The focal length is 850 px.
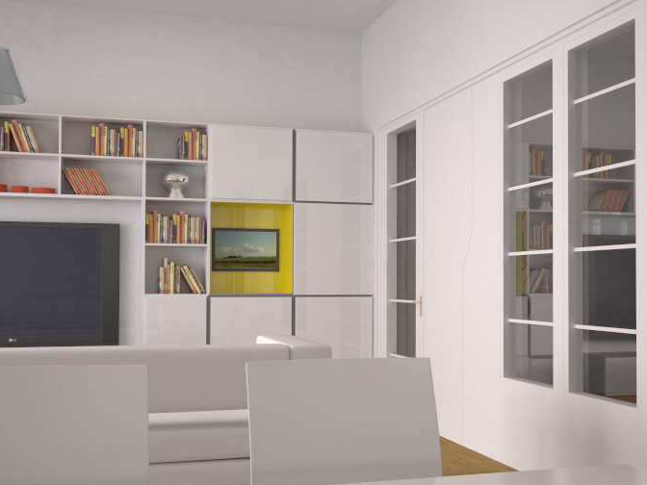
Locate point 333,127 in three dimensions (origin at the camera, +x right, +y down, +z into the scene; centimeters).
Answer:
(10, -108, 808)

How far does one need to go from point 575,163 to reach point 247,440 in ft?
7.61

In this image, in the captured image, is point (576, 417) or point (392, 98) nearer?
point (576, 417)

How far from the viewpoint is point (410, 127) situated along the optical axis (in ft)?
23.3

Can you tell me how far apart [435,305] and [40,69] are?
3.94 m

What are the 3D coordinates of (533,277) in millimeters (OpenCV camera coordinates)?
(1239, 207, 4969)

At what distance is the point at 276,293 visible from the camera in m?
7.50

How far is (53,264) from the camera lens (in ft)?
23.7

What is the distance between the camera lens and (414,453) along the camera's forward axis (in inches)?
82.0

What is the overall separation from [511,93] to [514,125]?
0.70 feet

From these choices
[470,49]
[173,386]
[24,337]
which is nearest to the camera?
[173,386]

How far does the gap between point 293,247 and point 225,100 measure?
150 cm

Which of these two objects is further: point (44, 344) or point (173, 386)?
point (44, 344)

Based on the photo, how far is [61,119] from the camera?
280 inches

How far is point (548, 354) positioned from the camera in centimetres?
479

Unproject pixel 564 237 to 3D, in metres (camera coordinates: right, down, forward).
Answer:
(1.31, -0.03, 4.56)

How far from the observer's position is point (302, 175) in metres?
7.58

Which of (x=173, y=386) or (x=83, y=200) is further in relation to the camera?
(x=83, y=200)

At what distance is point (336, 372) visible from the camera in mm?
2129

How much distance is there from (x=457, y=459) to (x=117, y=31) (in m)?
4.75

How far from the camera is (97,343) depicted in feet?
24.0

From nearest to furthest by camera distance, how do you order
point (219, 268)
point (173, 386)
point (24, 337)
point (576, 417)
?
point (173, 386) < point (576, 417) < point (24, 337) < point (219, 268)

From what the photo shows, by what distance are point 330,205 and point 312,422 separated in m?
5.64
